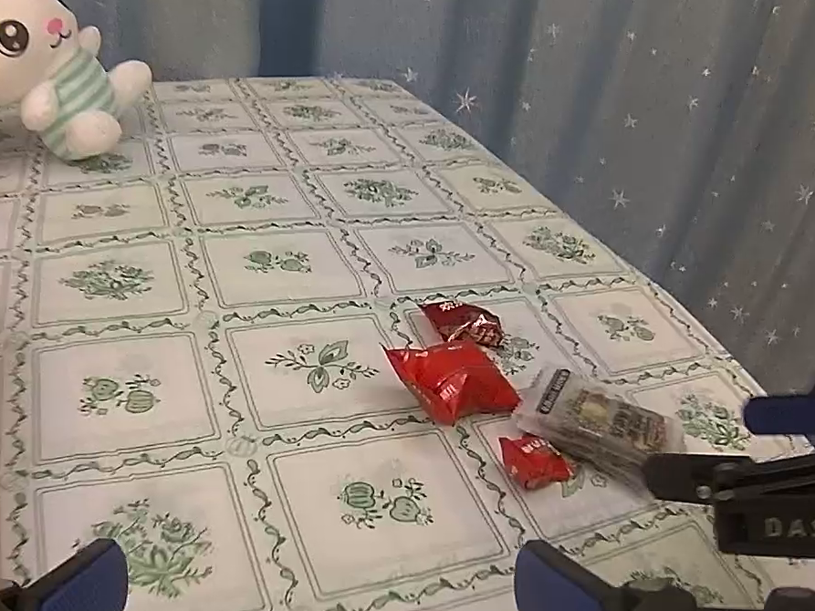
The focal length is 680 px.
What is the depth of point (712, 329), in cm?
110.1
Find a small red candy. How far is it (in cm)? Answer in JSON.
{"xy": [454, 380], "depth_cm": 30.0}
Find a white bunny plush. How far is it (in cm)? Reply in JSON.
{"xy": [18, 43], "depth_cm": 39.9}
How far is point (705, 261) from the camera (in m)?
1.02
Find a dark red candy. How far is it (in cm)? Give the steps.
Pixel: (459, 323)
Endpoints: (427, 318), (502, 328)
Apparent size = √((502 - 427)² + (328 - 318)²) = 76 px
Physical size ≈ 4.1 cm
Depth = focal length × physical size / apparent size = 680 × 4.1 / 76 = 36.7 cm
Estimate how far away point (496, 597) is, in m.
0.25
